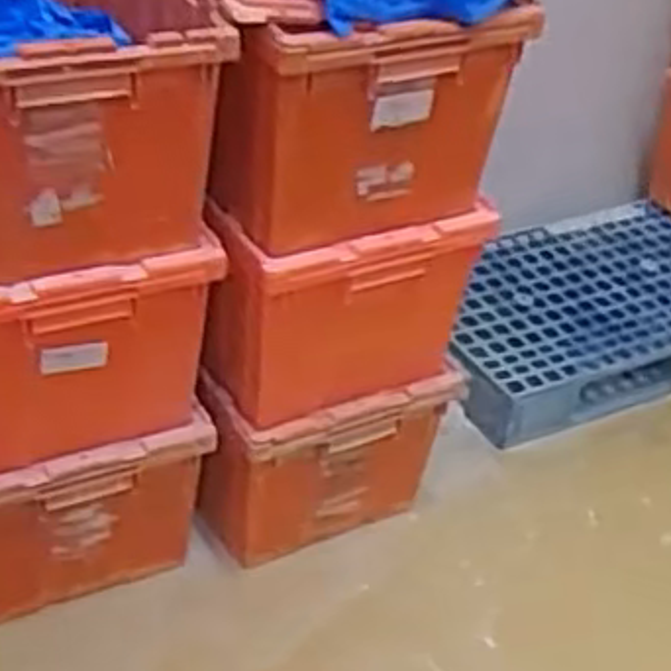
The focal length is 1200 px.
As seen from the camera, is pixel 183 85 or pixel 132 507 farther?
pixel 132 507

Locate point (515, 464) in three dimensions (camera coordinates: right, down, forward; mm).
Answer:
(382, 274, 2517)

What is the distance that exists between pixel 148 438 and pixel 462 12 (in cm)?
77.1

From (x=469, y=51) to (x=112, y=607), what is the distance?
1.081m

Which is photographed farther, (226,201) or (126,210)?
(226,201)

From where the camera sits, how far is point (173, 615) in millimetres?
2047

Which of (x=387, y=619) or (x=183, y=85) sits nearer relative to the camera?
(x=183, y=85)

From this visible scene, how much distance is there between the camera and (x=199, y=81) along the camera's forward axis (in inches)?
59.14

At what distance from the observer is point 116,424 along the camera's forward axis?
1797 mm

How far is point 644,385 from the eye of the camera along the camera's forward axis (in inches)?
106.54

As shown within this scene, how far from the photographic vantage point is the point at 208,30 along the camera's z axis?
150.3 cm

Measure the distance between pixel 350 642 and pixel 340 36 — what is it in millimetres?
993

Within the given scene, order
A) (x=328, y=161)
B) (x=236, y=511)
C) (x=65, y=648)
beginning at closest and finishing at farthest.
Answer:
(x=328, y=161) → (x=65, y=648) → (x=236, y=511)

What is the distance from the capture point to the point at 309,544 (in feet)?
7.186

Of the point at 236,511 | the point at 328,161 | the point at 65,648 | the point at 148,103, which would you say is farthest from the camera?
the point at 236,511

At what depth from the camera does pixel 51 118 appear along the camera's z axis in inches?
57.32

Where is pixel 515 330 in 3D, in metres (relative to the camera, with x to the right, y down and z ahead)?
(0.395, -0.009, 2.627)

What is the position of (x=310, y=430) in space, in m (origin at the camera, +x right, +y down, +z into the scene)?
(-0.039, 0.156, 1.950)

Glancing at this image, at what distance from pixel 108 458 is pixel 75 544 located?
0.184 meters

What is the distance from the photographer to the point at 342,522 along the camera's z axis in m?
2.195

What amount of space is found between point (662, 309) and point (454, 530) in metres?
0.870

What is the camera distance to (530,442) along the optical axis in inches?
98.80

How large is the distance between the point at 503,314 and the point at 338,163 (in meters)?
1.025
